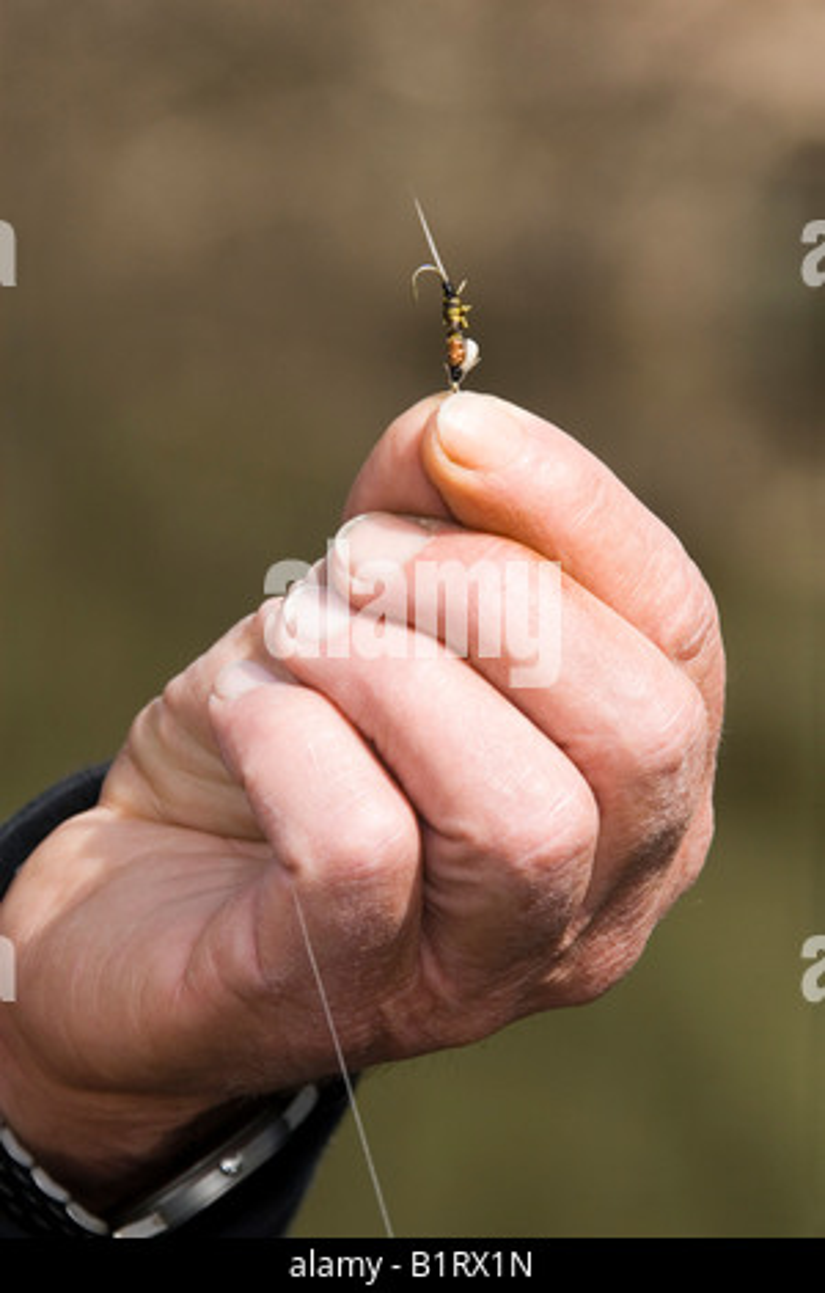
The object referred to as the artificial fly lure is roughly 0.027m long.
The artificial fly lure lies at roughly 0.345m from the camera.
